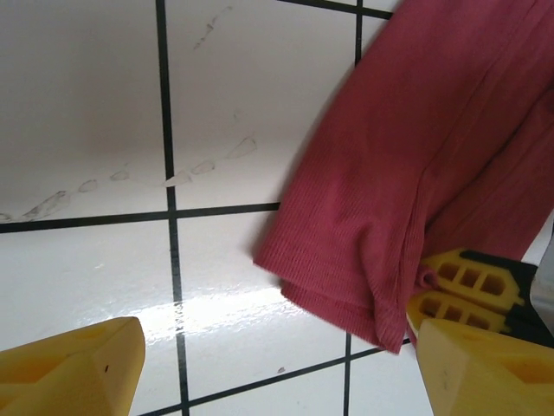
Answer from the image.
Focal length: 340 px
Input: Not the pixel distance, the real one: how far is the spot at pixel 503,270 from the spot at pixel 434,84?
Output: 0.109 m
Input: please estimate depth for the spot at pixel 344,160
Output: 0.179 m
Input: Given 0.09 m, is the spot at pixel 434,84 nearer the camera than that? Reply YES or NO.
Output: NO
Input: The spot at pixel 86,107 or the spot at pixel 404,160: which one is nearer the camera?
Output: the spot at pixel 86,107
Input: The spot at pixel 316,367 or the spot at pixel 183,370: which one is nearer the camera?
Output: the spot at pixel 183,370
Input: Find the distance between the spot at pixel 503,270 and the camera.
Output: 0.166 m
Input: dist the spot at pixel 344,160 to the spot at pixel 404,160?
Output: 0.041 m
